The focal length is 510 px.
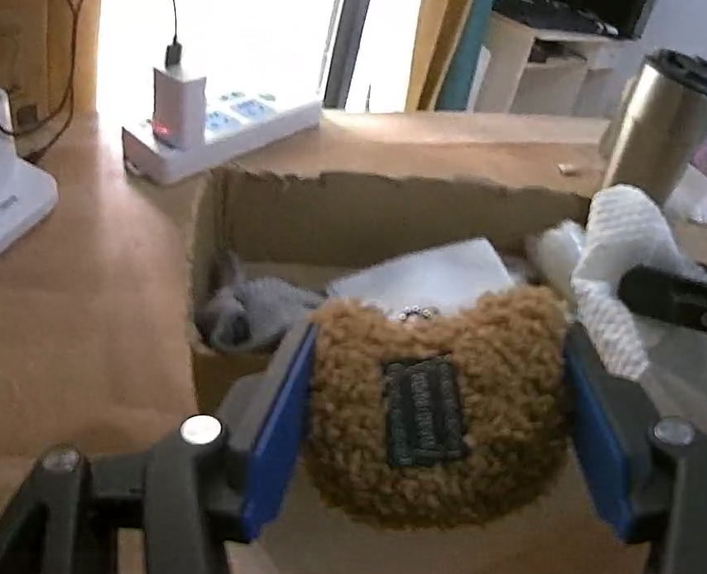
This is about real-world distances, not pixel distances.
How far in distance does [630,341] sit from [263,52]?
1405 mm

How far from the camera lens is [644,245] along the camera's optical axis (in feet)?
0.552

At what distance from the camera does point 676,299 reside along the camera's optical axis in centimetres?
15.6

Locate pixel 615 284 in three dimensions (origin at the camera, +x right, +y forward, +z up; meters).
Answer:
(0.099, 0.175, -0.001)

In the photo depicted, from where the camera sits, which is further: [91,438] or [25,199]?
[25,199]

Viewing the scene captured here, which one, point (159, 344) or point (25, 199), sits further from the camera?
point (25, 199)

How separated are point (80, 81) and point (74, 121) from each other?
0.082 m

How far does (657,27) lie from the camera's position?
160.5 centimetres

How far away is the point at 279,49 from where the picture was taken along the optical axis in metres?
1.326

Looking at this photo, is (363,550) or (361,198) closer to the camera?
(363,550)

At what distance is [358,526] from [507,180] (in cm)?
36.1

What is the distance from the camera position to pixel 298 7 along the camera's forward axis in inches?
49.04

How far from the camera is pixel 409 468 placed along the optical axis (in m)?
0.103

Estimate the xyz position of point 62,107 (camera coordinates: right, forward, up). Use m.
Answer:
(-0.281, 0.396, 0.152)

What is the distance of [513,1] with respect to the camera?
1.344m

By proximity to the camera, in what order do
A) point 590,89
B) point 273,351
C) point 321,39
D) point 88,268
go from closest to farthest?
1. point 273,351
2. point 88,268
3. point 321,39
4. point 590,89

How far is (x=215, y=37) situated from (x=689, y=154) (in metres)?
1.279

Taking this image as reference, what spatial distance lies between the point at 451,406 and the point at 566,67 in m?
1.642

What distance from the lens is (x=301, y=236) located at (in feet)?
1.007

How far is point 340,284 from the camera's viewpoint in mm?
281

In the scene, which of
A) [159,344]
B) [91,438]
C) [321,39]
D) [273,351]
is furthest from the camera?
[321,39]

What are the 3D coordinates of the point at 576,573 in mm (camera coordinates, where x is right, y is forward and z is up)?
(99, 200, -145)

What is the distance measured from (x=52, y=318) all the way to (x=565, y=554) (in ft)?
0.978
